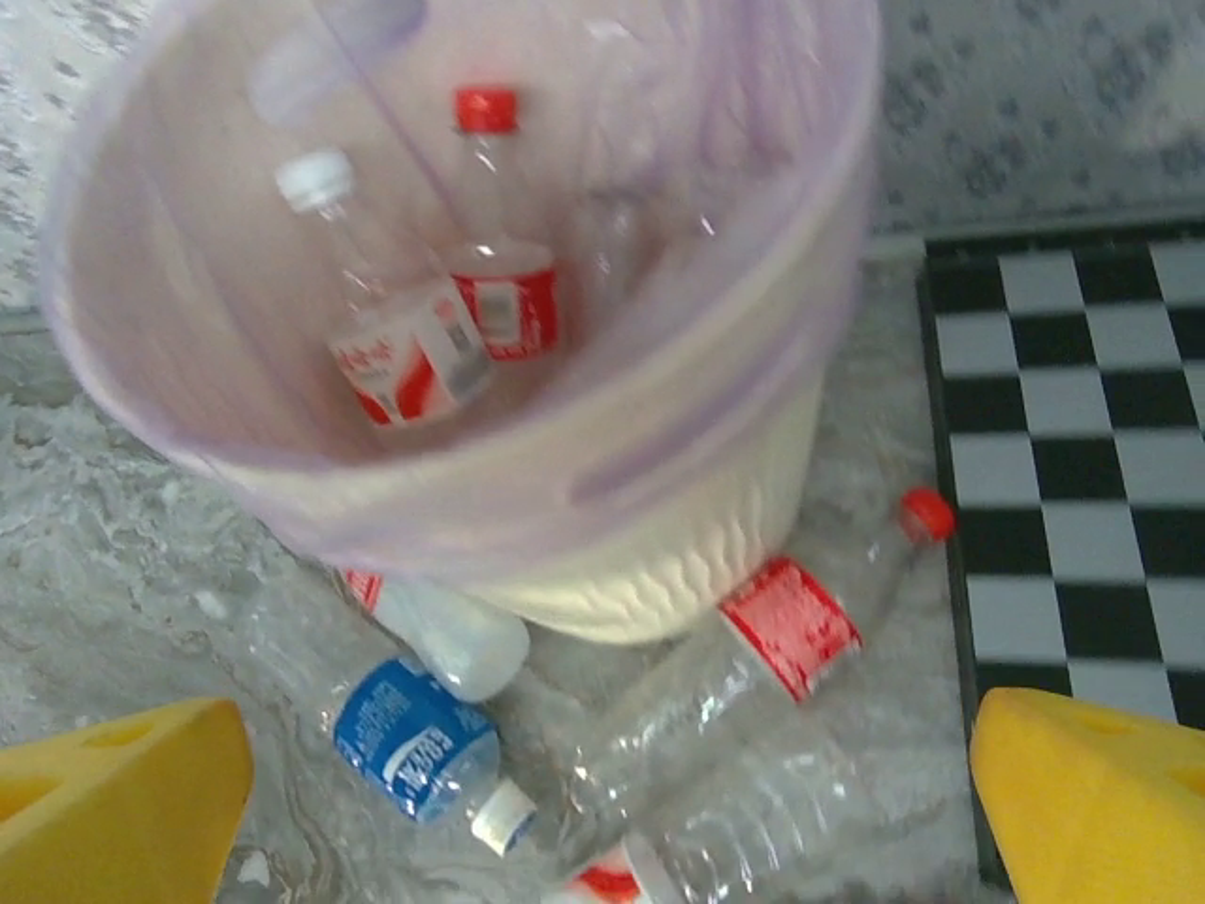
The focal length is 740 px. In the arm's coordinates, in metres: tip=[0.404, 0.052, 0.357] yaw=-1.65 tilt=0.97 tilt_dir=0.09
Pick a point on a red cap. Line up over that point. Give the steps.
Red cap: at (486, 108)
Where the gripper would land: (763, 823)
Gap right in the image ≈ -0.083 m
Gap up in the image ≈ 0.296 m
Image right, in the arm's axes = (cos(yaw), sin(yaw)) = (cos(-1.65), sin(-1.65)) = (-0.079, -0.997)
Image up, in the arm's axes = (-sin(yaw), cos(yaw)) = (0.997, -0.079)
Move = gap right * image right + gap up * image up = -0.083 * (-0.079, -0.997) + 0.296 * (0.997, -0.079) = (0.302, 0.059) m
Target = tip + move = (0.404, 0.052) + (0.302, 0.059) = (0.706, 0.111) m
Length of the move = sqrt(0.302^2 + 0.059^2) = 0.308 m
Lined up already (within 0.02 m)? 0.308 >= 0.02, so no
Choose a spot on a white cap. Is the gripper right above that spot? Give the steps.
White cap: at (321, 177)
Where the gripper would land: (763, 823)
Gap right in the image ≈ -0.149 m
Gap up in the image ≈ 0.248 m
Image right, in the arm's axes = (cos(yaw), sin(yaw)) = (cos(-1.65), sin(-1.65)) = (-0.079, -0.997)
Image up, in the arm's axes = (-sin(yaw), cos(yaw)) = (0.997, -0.079)
Move = gap right * image right + gap up * image up = -0.149 * (-0.079, -0.997) + 0.248 * (0.997, -0.079) = (0.259, 0.129) m
Target = tip + move = (0.404, 0.052) + (0.259, 0.129) = (0.663, 0.181) m
Length of the move = sqrt(0.259^2 + 0.129^2) = 0.289 m
Lined up (within 0.02 m)? 0.289 >= 0.02, so no
